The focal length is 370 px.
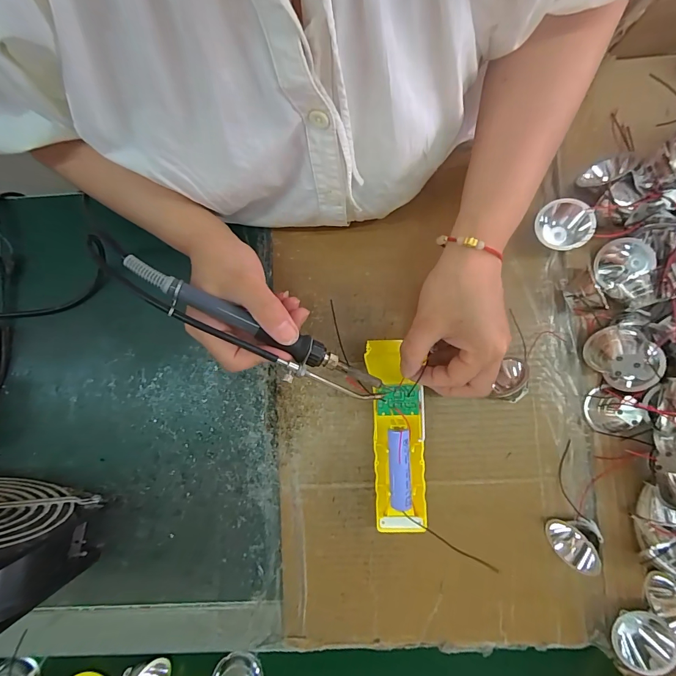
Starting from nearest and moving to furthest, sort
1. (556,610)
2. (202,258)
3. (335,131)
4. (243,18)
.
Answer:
(243,18) < (335,131) < (202,258) < (556,610)

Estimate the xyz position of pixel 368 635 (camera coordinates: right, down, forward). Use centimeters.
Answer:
(2.5, 24.6, 30.8)

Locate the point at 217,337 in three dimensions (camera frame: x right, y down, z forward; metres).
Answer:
(-0.084, -0.001, 0.259)

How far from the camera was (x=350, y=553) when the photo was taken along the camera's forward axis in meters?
0.320

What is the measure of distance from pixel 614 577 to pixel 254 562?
29.9cm

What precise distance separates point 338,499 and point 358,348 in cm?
13.5

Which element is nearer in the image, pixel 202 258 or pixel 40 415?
pixel 202 258

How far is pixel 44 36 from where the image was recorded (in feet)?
0.559

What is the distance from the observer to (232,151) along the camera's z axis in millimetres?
241

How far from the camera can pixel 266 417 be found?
0.344 m

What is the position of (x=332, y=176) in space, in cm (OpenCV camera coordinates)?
(-0.4, -11.6, 27.0)

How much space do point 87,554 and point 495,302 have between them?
0.385 meters

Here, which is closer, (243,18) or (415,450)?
(243,18)

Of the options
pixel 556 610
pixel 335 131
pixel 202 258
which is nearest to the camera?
pixel 335 131

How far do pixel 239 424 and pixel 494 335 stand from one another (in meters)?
0.233

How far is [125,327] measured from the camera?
0.359 meters

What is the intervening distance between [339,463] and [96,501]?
0.210 meters

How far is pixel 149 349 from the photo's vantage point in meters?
0.356

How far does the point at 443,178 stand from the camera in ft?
1.114

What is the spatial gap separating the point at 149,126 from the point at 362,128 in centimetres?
13.1

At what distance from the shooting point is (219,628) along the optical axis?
31.6 centimetres

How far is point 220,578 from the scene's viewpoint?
0.324 m

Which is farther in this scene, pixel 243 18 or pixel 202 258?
pixel 202 258
